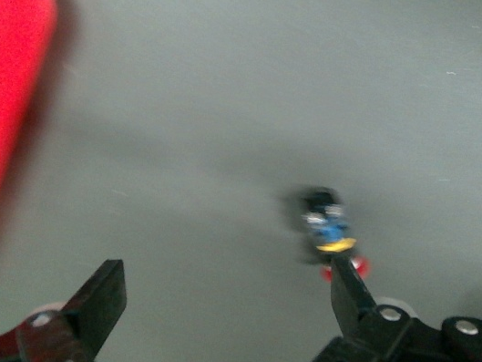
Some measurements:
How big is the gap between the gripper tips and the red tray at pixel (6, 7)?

roughly 279mm

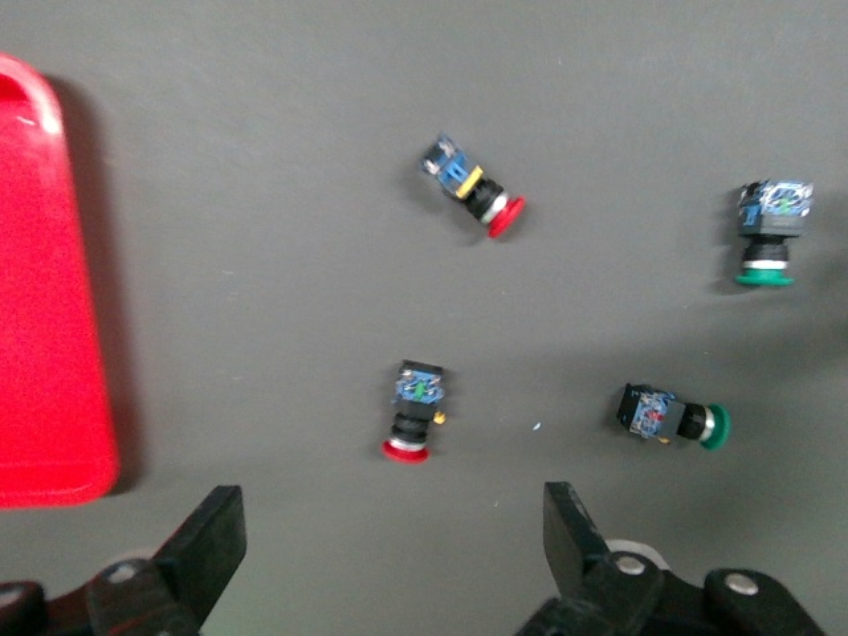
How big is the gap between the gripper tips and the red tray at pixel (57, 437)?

roughly 391mm

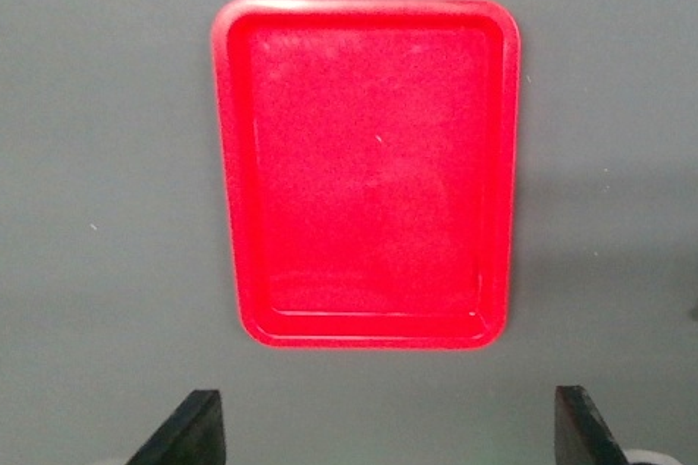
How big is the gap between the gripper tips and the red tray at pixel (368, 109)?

roughly 400mm

